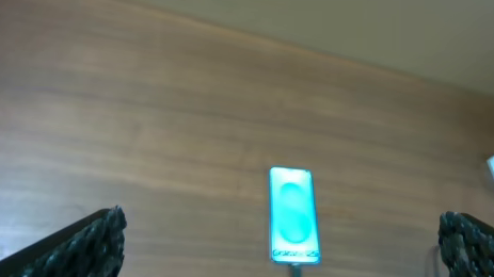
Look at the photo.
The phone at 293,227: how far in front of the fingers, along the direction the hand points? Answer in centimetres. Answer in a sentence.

Depth-wise, along the approach, the phone at 293,227 lies in front of the fingers by 30.1 centimetres.

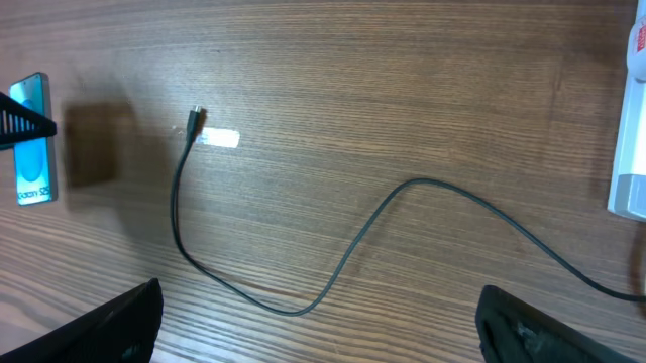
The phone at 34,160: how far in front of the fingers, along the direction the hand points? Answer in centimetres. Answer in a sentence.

Depth-wise, along the approach, the phone at 34,160 lies in front of the fingers by 25.6 centimetres.

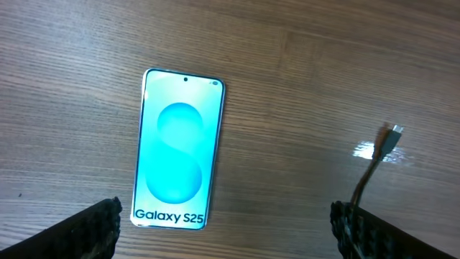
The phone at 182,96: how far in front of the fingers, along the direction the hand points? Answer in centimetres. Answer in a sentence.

Depth-wise, along the approach, the phone at 182,96 lies in front of the fingers by 12.5 centimetres.

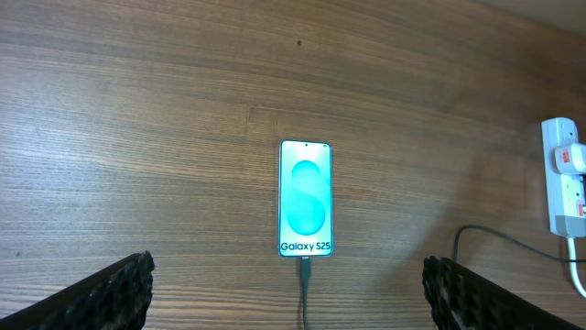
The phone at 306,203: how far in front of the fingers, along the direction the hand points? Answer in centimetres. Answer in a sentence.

Depth-wise, along the approach, the phone at 306,203 lies in front of the fingers by 24.8 centimetres.

